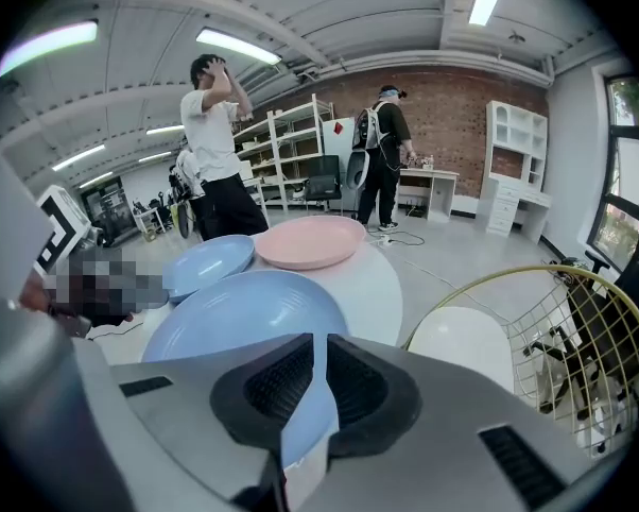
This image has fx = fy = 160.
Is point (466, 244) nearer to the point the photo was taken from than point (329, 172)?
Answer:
Yes
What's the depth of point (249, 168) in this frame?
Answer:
1.97 metres
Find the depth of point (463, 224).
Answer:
1.91 metres
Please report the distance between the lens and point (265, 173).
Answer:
3.45 metres
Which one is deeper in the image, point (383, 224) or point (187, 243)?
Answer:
Point (187, 243)
